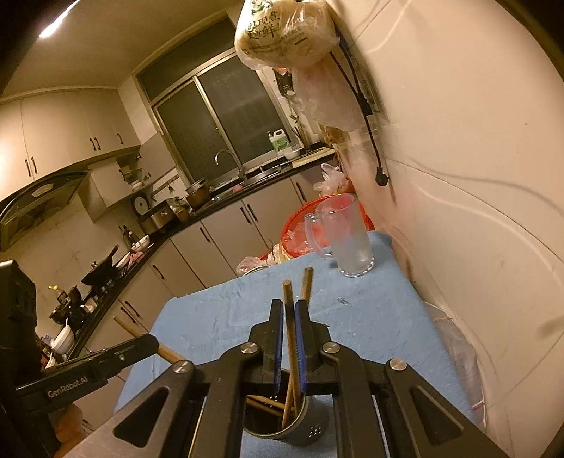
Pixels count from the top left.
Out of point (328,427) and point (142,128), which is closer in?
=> Point (328,427), I think.
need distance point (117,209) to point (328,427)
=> 2.29m or so.
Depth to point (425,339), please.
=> Point (425,339) sits about 0.24m away.
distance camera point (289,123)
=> I'd say 1.64m.
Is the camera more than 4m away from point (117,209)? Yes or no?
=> No.
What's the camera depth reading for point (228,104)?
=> Roughly 1.64m from the viewpoint.
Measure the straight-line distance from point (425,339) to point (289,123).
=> About 1.85m, straight-line.
